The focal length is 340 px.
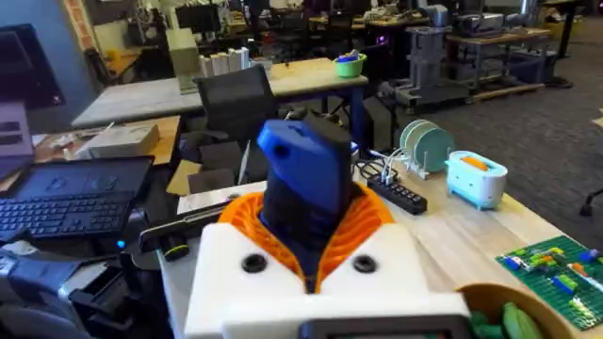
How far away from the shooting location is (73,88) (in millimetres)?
2480

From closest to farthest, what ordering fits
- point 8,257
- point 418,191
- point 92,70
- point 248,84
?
point 8,257 < point 418,191 < point 248,84 < point 92,70

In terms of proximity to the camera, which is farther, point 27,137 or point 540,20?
point 540,20

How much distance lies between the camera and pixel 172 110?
6.531 ft

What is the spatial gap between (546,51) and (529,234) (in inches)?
162.70

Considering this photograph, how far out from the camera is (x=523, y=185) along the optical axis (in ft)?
7.516

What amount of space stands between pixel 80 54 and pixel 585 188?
11.583 feet

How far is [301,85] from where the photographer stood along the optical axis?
2220 millimetres

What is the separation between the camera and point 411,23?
389.5 cm

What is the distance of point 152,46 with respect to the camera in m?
4.020

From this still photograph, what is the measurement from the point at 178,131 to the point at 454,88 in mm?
3157

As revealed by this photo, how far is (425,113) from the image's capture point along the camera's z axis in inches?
138.31

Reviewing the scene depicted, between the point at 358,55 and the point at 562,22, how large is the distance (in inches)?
145.73

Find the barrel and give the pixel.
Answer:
(303, 184)

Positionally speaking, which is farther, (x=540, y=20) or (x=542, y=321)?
(x=540, y=20)

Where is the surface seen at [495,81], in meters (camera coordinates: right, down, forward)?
(2.217, -0.977, 4.035)

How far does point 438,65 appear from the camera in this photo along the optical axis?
3675mm

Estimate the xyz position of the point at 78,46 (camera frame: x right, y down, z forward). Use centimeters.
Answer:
(-161.0, -83.9, 244.2)
